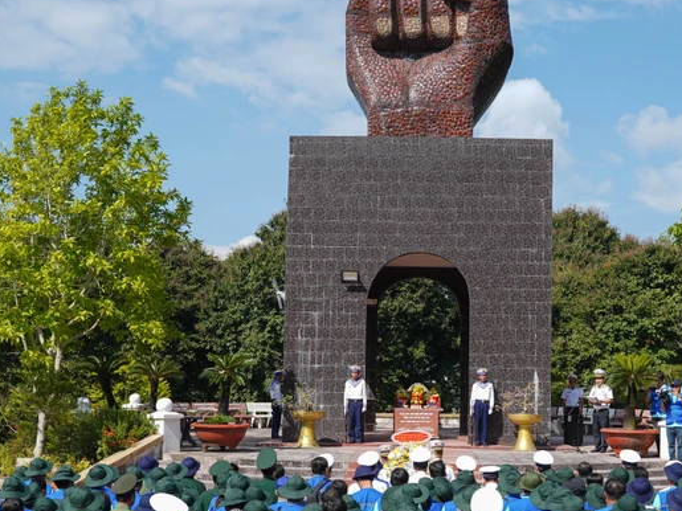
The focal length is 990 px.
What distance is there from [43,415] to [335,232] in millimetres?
7170

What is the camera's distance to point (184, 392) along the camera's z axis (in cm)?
3804

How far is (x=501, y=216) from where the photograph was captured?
19.0 meters

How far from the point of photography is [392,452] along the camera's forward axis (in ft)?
44.0

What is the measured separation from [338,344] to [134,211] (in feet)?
21.2

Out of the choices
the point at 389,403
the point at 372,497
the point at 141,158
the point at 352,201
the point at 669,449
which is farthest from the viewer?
the point at 389,403

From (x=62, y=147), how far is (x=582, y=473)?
1581 cm

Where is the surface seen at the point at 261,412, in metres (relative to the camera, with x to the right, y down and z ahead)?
(-2.27, 4.50, 28.22)

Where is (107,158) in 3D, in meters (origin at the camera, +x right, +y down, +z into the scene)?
(-5.12, -2.12, 22.37)

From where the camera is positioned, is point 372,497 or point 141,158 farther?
point 141,158

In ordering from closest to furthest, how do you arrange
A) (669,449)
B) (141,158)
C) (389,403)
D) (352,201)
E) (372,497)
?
(372,497) < (669,449) < (352,201) < (141,158) < (389,403)

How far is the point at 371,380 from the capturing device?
20858 mm

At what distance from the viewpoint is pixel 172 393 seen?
113 ft

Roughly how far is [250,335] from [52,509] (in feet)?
90.6

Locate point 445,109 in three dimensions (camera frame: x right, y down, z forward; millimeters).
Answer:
(2107, -2918, 19941)

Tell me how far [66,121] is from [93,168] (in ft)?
3.92

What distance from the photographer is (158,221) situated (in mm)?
22923

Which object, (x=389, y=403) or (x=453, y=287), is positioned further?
(x=389, y=403)

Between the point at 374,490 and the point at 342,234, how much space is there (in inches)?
418

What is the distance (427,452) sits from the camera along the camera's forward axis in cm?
1032

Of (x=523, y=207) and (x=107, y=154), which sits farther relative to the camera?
(x=107, y=154)

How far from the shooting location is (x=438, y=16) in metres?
20.3

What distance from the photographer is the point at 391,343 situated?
117ft
